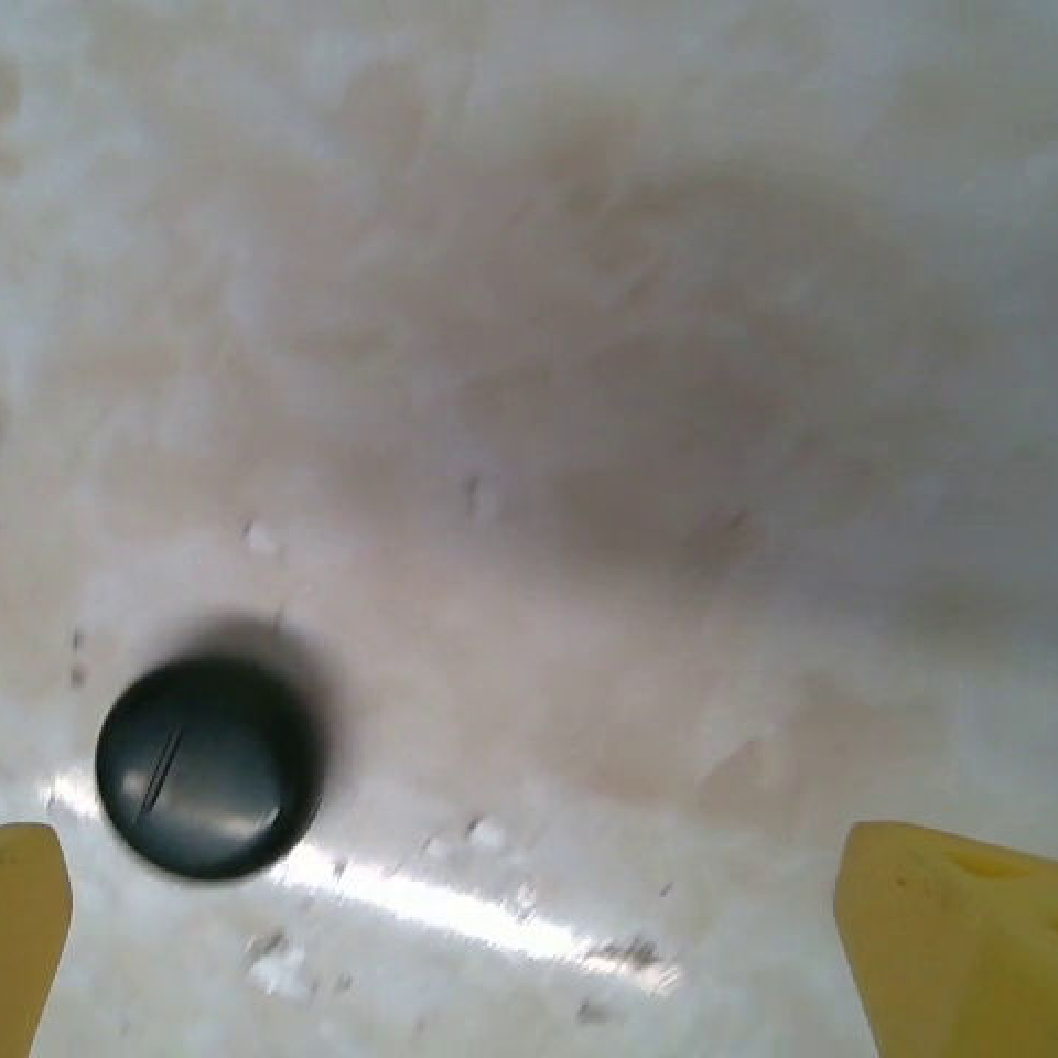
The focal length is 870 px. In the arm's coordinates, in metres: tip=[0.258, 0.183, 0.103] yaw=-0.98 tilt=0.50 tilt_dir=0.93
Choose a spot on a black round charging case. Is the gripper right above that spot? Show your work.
Black round charging case: pixel (210, 763)
Spot straight below the gripper: (528, 709)
Gap right in the image ≈ -0.064 m
Gap up in the image ≈ -0.010 m
Image right, in the arm's axes = (cos(yaw), sin(yaw)) = (cos(-0.98), sin(-0.98)) = (0.557, -0.830)
Image up, in the arm's axes = (-sin(yaw), cos(yaw)) = (0.830, 0.557)
Move = gap right · image right + gap up · image up = -0.064 · (0.557, -0.830) + (-0.010) · (0.830, 0.557) = (-0.044, 0.048) m
Goal = tip + move = (0.258, 0.183) + (-0.044, 0.048) = (0.214, 0.231) m
Distance to move = √((-0.044)² + 0.048²) = 0.065 m
Lined up (within 0.02 m)? 0.065 ≥ 0.02, so no
